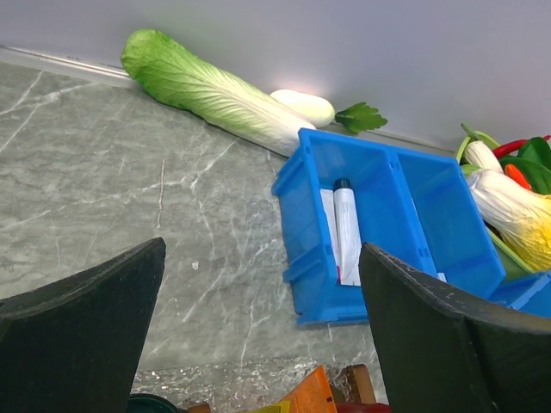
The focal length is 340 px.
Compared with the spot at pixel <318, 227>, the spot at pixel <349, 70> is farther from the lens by 18 cm.
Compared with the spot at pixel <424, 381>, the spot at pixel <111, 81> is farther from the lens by 41 cm.
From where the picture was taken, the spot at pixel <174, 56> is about 46 cm away.
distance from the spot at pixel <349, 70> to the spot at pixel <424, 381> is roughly 57 cm
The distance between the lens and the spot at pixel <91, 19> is 45 cm.
